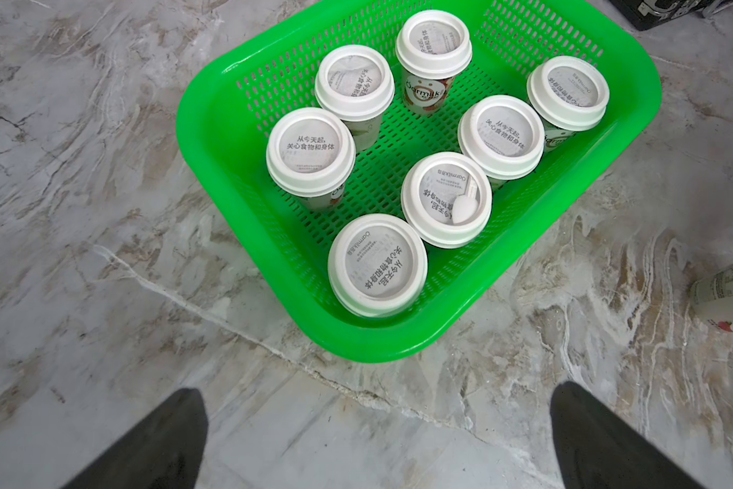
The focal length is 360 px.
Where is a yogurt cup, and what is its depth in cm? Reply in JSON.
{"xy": [309, 153], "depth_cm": 29.1}
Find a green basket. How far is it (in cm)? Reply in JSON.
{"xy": [527, 20], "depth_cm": 38.5}
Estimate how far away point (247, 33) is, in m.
0.442
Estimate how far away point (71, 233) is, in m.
0.332
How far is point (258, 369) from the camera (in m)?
0.295
